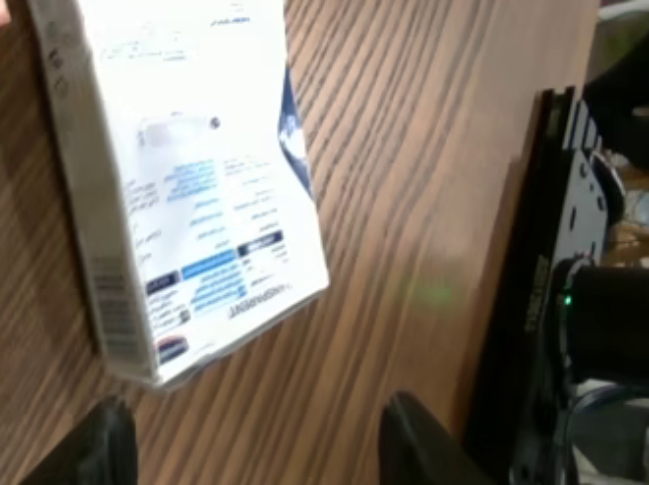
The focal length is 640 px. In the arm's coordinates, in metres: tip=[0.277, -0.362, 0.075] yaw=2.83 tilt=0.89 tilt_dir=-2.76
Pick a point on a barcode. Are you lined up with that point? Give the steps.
Barcode: at (124, 342)
Spot straight below the gripper: (11, 352)
Error right in the image ≈ 0.026 m
Error up in the image ≈ 0.002 m
Image right, in the arm's axes = (cos(yaw), sin(yaw)) = (cos(2.83), sin(2.83)) = (-0.952, 0.307)
Image up, in the arm's axes = (-sin(yaw), cos(yaw)) = (-0.307, -0.952)
Move = error right × image right + error up × image up = 0.026 × (-0.952, 0.307) + 0.002 × (-0.307, -0.952) = (-0.025, 0.006) m
New position = tip + move = (0.277, -0.362) + (-0.025, 0.006) = (0.252, -0.356) m
Length of the move = √((-0.025)² + 0.006²) = 0.026 m
Lined up (within 0.02 m)? 0.026 ≥ 0.02, so no
